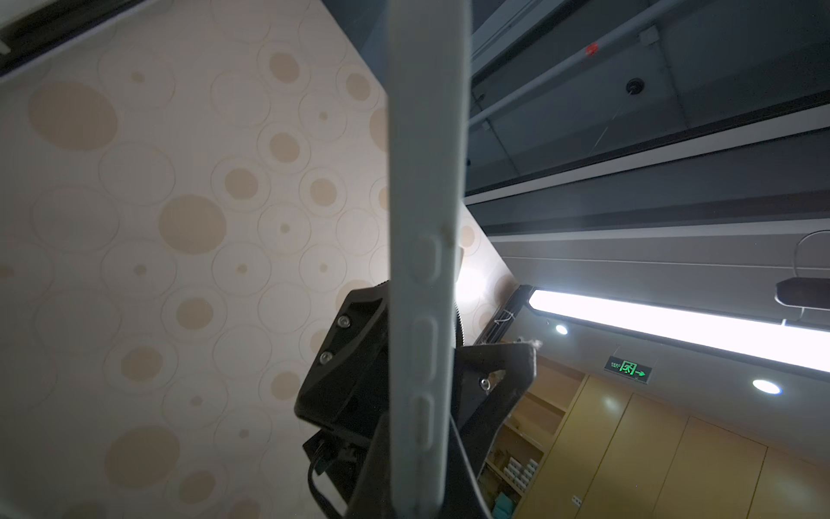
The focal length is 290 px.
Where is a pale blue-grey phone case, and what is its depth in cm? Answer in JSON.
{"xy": [426, 225], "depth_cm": 4.6}
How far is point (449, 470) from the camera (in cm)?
6.7
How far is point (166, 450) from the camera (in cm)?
53.8
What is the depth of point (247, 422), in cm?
59.8
